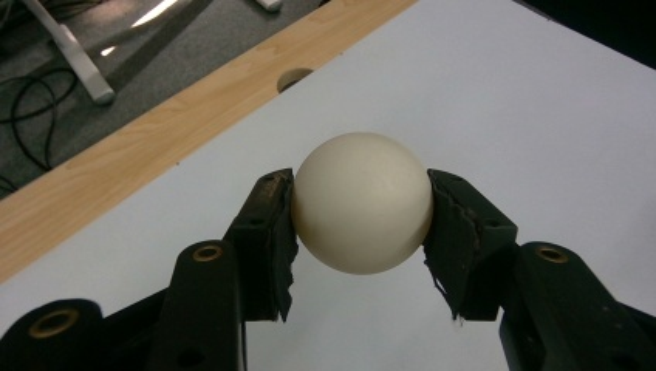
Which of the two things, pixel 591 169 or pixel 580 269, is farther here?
pixel 591 169

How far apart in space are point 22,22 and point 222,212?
5.945 feet

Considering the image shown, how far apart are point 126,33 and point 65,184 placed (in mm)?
1356

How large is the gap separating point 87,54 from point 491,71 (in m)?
1.539

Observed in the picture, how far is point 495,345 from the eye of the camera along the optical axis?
0.220 m

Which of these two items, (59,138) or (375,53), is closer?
(375,53)

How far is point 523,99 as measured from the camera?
1.040 feet

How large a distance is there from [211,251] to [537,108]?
336mm

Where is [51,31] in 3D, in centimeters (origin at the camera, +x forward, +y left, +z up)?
(124.4, 103.0, 57.5)

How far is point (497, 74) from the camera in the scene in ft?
1.093

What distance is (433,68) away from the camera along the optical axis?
1.116 ft

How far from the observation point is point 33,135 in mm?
1144

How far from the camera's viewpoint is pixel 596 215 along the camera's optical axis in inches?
10.24

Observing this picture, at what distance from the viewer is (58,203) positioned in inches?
12.05

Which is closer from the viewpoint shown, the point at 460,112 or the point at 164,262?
the point at 164,262

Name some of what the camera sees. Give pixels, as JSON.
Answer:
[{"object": "white ball", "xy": [361, 203]}]

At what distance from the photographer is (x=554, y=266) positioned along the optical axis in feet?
0.213

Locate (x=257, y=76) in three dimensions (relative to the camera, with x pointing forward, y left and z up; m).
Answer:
(0.373, 0.078, 0.122)
